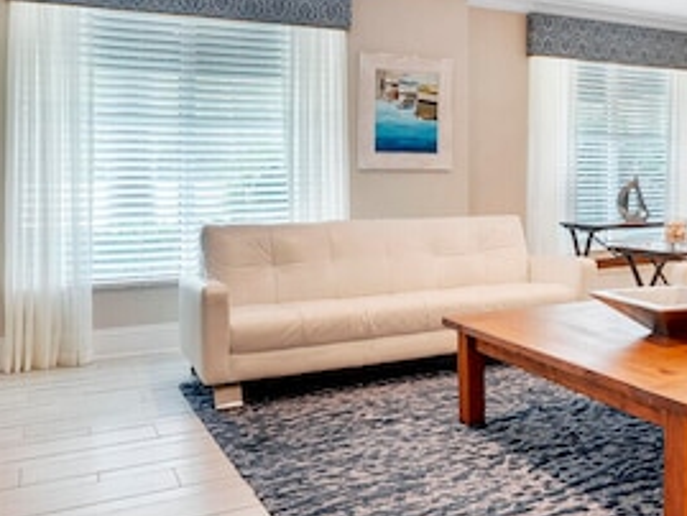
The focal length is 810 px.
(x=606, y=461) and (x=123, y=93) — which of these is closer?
(x=606, y=461)

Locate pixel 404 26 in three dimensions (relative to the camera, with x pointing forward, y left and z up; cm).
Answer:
(564, -43, 163)

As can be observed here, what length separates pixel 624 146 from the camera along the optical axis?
6606 millimetres

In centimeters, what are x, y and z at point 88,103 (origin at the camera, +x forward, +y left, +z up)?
(501, 141, 90)

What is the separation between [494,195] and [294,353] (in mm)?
2717

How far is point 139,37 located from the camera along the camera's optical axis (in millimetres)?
5118

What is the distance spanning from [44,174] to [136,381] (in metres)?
1.29

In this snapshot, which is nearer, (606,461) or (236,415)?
(606,461)

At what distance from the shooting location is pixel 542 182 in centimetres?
626

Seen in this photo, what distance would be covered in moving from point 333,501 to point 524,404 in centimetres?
125

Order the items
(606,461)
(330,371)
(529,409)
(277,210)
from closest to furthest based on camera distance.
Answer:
(606,461) → (529,409) → (330,371) → (277,210)

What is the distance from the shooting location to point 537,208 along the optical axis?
6.26 m

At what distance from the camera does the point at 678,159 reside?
681 centimetres

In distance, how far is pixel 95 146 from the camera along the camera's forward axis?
508 centimetres

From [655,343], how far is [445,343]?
1.57m

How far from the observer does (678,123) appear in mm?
6796

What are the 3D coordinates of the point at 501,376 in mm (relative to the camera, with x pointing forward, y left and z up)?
(4259, -843, -628)

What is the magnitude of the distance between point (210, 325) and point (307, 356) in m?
0.49

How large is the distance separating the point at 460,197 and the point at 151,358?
7.58 ft

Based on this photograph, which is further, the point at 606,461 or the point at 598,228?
the point at 598,228

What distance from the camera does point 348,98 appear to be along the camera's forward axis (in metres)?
5.55

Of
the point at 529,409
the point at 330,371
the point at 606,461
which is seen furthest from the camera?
the point at 330,371

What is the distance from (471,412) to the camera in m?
3.46
